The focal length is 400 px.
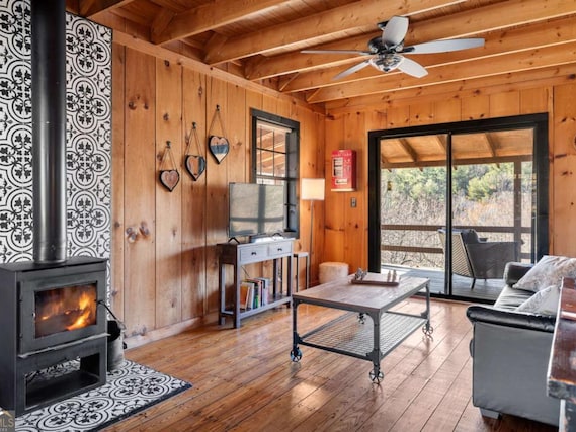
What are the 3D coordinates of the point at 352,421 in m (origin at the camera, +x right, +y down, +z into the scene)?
(0.36, 1.15, 2.26)

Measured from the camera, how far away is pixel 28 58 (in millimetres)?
2625

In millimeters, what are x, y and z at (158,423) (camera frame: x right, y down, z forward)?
(-713, 1141, 2188)

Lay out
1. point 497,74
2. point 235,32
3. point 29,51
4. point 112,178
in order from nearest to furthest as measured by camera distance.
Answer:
point 29,51 < point 112,178 < point 235,32 < point 497,74

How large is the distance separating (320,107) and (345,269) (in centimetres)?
238

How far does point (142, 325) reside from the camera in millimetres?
3406

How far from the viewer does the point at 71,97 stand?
9.39ft

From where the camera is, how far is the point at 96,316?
256 cm

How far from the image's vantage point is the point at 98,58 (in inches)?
119

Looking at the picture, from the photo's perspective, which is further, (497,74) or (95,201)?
(497,74)

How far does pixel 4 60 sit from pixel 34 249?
4.04ft

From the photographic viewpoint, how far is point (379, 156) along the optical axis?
18.7 feet

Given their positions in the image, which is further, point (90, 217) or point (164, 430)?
point (90, 217)

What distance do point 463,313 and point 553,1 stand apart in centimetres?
308

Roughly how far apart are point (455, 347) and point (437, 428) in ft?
4.57

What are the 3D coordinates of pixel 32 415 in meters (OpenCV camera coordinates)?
(-1.44, 1.12, 2.22)

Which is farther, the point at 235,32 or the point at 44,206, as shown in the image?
the point at 235,32

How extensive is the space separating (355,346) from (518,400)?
1.19 meters

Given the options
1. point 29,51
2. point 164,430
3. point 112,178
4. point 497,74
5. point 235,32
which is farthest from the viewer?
point 497,74

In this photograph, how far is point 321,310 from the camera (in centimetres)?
466

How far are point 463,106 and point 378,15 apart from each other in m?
2.52

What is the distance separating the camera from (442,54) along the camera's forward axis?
162 inches

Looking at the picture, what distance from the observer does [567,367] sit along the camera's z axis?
806 millimetres
